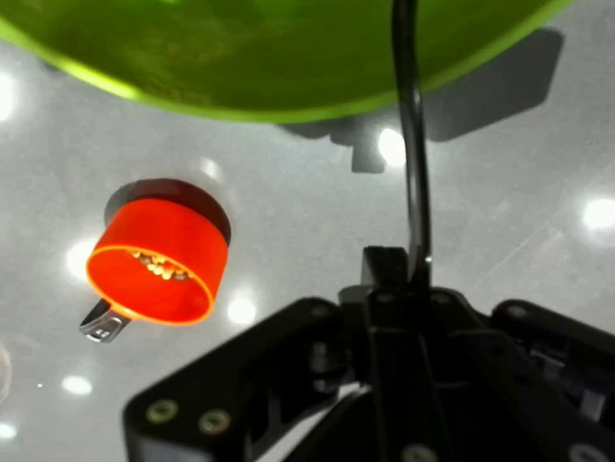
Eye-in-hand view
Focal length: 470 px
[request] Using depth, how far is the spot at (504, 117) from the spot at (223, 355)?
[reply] 17 cm
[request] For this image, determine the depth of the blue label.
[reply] I'd need a view that shows the blue label, and this one doesn't.
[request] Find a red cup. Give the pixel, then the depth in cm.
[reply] (175, 225), 21 cm
